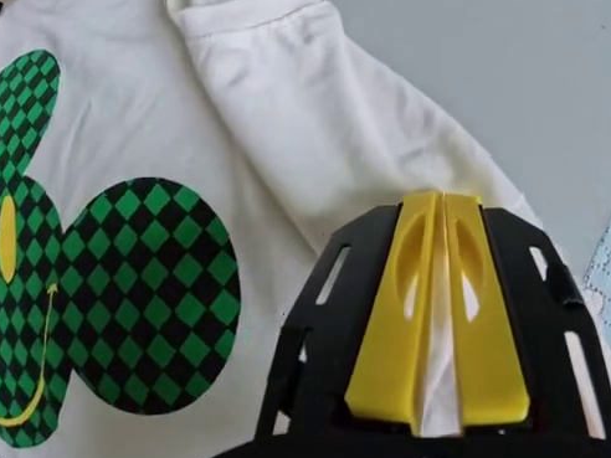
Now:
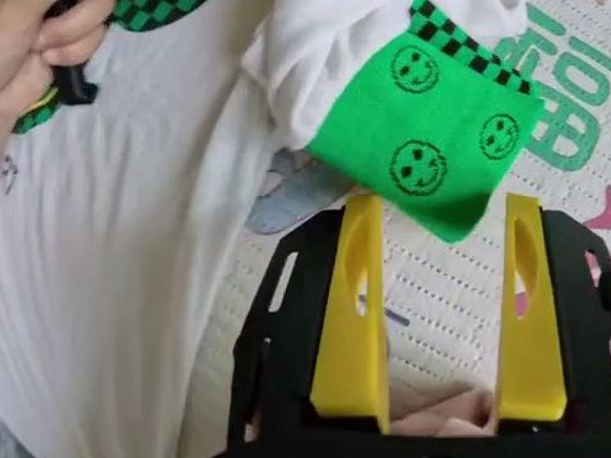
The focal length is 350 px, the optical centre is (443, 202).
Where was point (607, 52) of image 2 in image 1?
out of view
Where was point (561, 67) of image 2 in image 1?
out of view
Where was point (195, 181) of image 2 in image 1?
hidden
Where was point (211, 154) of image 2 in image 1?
hidden
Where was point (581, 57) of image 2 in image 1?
out of view
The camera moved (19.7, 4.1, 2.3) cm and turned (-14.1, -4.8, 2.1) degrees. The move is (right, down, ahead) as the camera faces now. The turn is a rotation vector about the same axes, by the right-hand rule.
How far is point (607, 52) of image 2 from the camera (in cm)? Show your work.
Match in image 1: out of view, so can't triangulate
Depth ≈ 22.2 cm
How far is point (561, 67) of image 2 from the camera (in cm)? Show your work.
Match in image 1: out of view, so can't triangulate
Depth ≈ 21.7 cm
